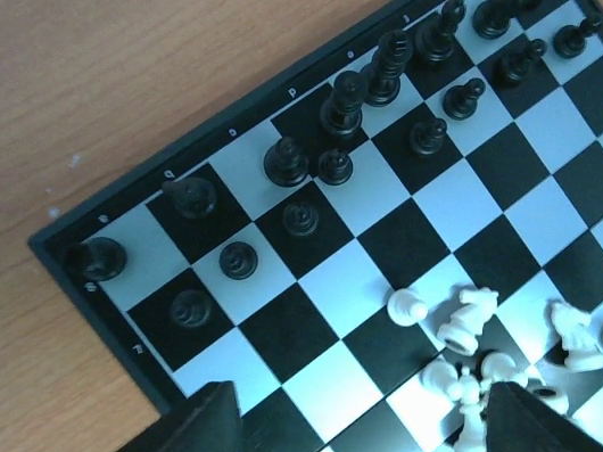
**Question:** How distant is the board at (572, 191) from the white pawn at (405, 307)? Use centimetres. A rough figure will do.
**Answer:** Estimated: 10 centimetres.

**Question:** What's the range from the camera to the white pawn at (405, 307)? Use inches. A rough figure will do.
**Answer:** 7 inches or so.

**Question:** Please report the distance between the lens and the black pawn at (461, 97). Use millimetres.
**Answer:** Somewhere near 194 millimetres.

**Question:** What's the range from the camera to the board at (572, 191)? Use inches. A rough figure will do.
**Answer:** Close to 8 inches.

